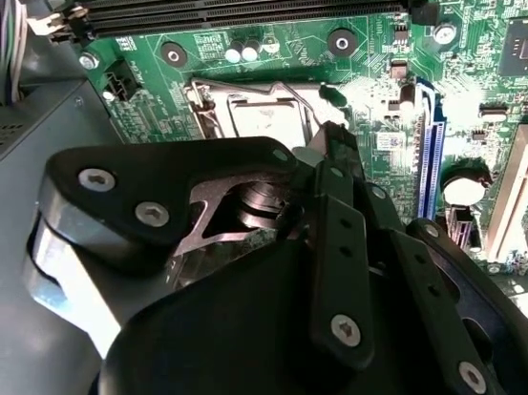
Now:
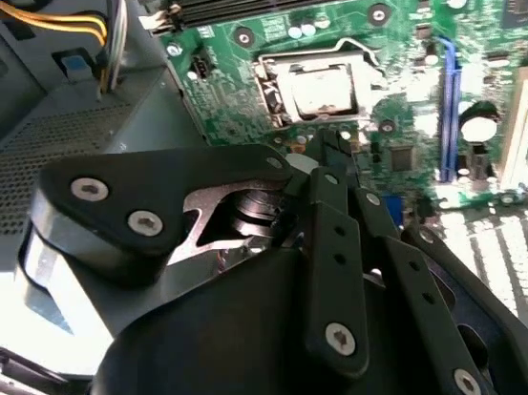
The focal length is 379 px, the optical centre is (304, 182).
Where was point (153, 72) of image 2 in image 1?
[68, 84]
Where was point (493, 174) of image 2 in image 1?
[477, 243]
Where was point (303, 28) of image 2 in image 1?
[243, 51]
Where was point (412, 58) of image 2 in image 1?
[384, 100]
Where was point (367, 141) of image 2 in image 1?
hidden
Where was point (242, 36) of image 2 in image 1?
[170, 53]
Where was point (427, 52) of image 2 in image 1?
[402, 95]
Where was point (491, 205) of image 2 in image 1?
hidden
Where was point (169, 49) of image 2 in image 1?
[82, 60]
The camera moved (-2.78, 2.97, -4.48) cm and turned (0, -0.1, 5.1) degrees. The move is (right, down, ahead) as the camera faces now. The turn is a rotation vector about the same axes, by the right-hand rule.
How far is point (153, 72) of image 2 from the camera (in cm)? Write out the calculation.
Match in image 1: (68, 84)
Lens distortion: small
Without the rotation = (68, 84) rotated by (0, 0.1, -5.1) degrees = (61, 105)
Parallax in x = 61 - 153 = -92 px
Pixels from centre = 61 - 304 = -243 px
Depth = (focal length * move right - pixels from centre * move ahead) / parallax = (379 * (-2.78) - (-243) * (-4.48)) / (-92) = (-1053.62 - 1088.64) / (-92) = -2142.26 / (-92) = 23.3 cm
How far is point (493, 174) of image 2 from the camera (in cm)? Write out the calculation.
Match in image 1: (477, 243)
Lens distortion: small
Without the rotation = (477, 243) rotated by (0, 0.1, -5.1) degrees = (483, 227)
Parallax in y = 227 - 174 = 53 px
Pixels from centre = 227 - 182 = 45 px
Depth = (focal length * move down - pixels from centre * move ahead) / parallax = (379 * 2.97 - 45 * (-4.48)) / 53 = (1125.63 - (-201.6)) / 53 = 1327.23 / 53 = 25.0 cm
